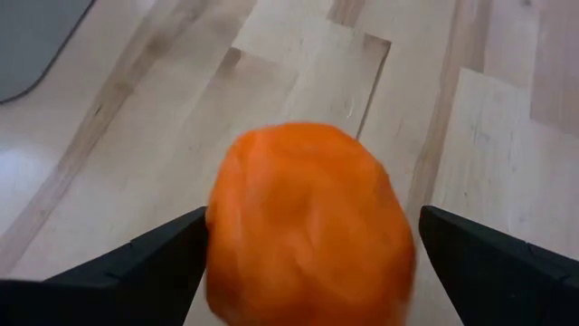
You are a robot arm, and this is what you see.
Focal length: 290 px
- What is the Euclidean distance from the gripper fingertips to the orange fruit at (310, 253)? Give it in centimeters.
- 3.6 centimetres
